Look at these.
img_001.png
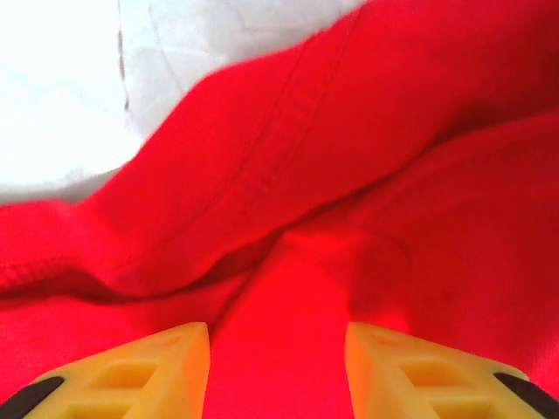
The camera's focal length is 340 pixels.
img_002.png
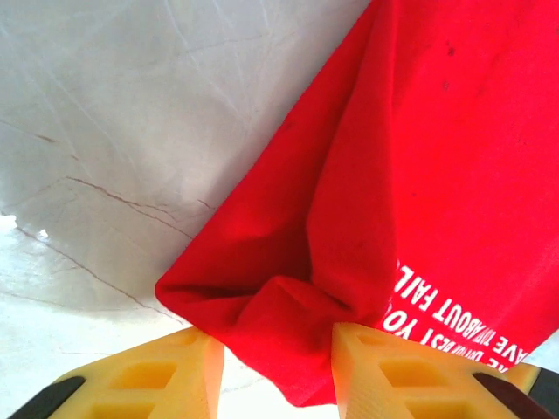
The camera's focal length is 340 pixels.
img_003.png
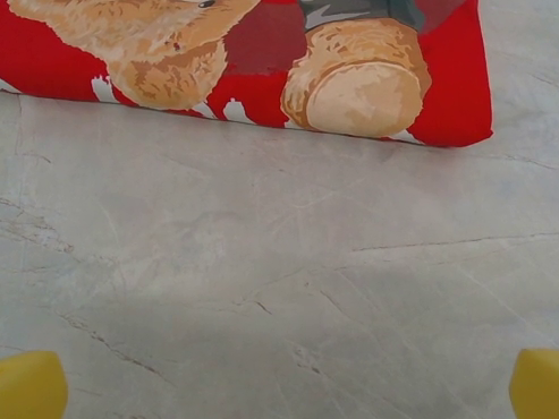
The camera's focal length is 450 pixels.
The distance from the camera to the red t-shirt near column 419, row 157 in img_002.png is 97 millimeters.
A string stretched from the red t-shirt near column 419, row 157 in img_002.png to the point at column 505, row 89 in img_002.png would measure 32 millimeters.
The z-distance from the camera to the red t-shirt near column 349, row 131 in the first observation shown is 77 millimeters.
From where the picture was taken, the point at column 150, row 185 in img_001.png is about 83 millimeters away.
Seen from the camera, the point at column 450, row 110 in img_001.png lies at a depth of 77 millimeters.
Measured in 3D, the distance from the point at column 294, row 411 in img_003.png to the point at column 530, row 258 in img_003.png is 104 millimeters.
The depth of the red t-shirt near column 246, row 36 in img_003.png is 196 millimeters.
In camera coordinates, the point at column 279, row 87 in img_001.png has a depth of 75 millimeters.
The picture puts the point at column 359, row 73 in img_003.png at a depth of 183 millimeters.
